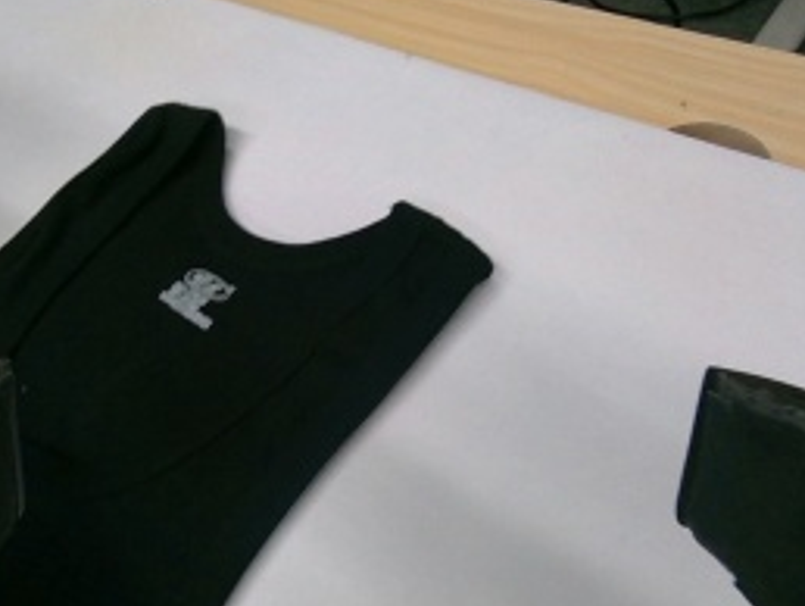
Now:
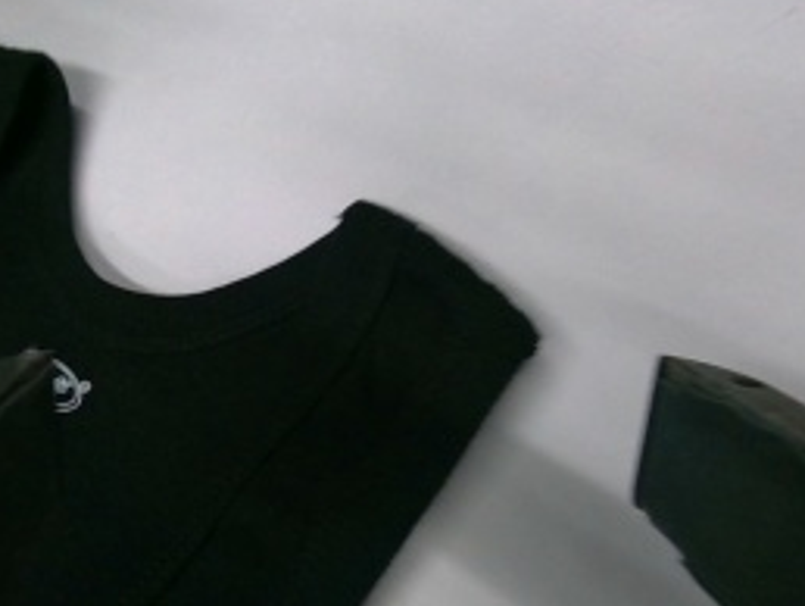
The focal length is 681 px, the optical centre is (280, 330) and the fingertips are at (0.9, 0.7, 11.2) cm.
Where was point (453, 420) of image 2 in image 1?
[441, 308]
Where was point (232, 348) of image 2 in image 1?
[323, 270]
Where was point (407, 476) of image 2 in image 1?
[417, 330]
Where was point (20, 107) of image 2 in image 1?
[195, 141]
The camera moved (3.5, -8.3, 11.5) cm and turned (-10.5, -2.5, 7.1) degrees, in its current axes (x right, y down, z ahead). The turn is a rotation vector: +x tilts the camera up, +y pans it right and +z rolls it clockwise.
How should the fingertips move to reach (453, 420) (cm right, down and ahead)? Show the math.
In image 1: (441, 308)
Lens distortion: small
Corrected for the turn = (441, 308) rotated by (10.5, 2.5, -7.1) degrees = (465, 158)
Shift in y = 158 − 420 = -262 px
Pixels from centre = 158 − 330 = -172 px
Depth = (focal length × move down − pixels from centre × move ahead) / shift = (681 × (-8.3) − (-172) × 11.5) / (-262) = (-5652.3 − (-1978)) / (-262) = -3674.3 / (-262) = 14.0 cm
Right of the camera = (x − centre x) × depth / focal length = (453 − 280) × 14.0 / 681 = 3.6 cm
Down from the camera = (y − centre y) × depth / focal length = (420 − 330) × 14.0 / 681 = 1.9 cm
From the fingertips = (right, down, depth) − fingertips = (3.6, 1.9, 14.0) − (0.9, 0.7, 11.2) = (2.7, 1.2, 2.8) cm
Between the fingers? no
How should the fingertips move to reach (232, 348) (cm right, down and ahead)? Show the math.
In image 1: (323, 270)
Lens distortion: small
Corrected for the turn = (323, 270) rotated by (10.5, 2.5, -7.1) degrees = (339, 134)
Shift in y = 134 − 348 = -214 px
Pixels from centre = 134 − 330 = -196 px
Depth = (focal length × move down − pixels from centre × move ahead) / shift = (681 × (-8.3) − (-196) × 11.5) / (-214) = (-5652.3 − (-2254)) / (-214) = -3398.3 / (-214) = 15.9 cm
Right of the camera = (x − centre x) × depth / focal length = (232 − 280) × 15.9 / 681 = -1.1 cm
Down from the camera = (y − centre y) × depth / focal length = (348 − 330) × 15.9 / 681 = 0.4 cm
From the fingertips = (right, down, depth) − fingertips = (-1.1, 0.4, 15.9) − (0.9, 0.7, 11.2) = (-2.0, -0.3, 4.7) cm
Between the fingers? no
